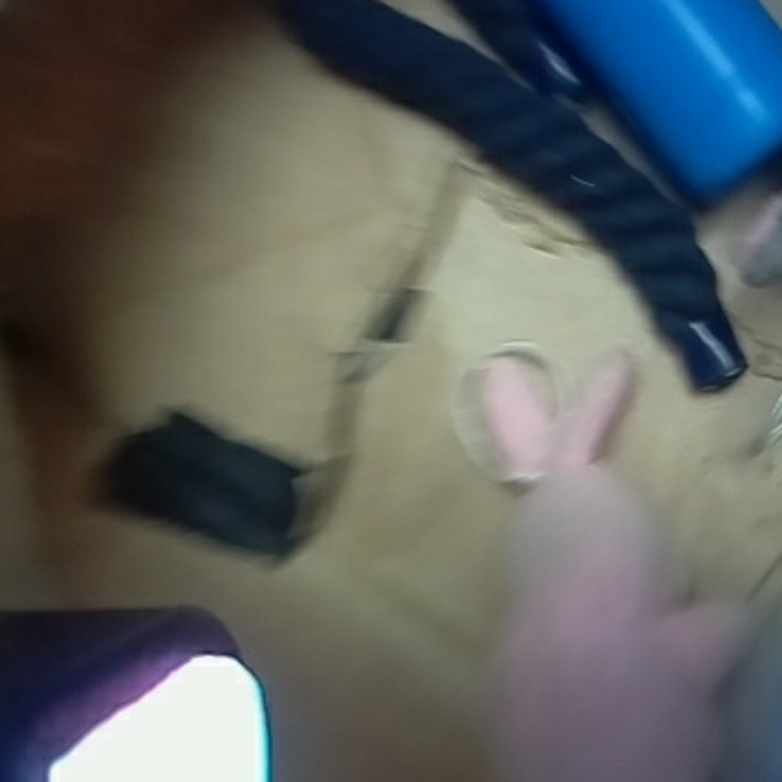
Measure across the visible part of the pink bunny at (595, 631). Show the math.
Physical size ≈ 4.6 cm
Endpoints: (501, 636), (745, 625)
Apparent size = √((745 − 501)² + (636 − 625)²) = 244 px
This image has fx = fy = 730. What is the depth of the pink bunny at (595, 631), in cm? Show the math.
Distance from the camera = focal length × physical size ÷ apparent size = 730 × 4.6 ÷ 244 = 13.8 cm
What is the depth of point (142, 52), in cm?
17.1
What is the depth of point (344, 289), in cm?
17.8
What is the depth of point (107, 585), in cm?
16.6
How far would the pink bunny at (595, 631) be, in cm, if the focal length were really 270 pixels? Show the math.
Distance from the camera = focal length × physical size ÷ apparent size = 270 × 4.6 ÷ 244 = 5.1 cm
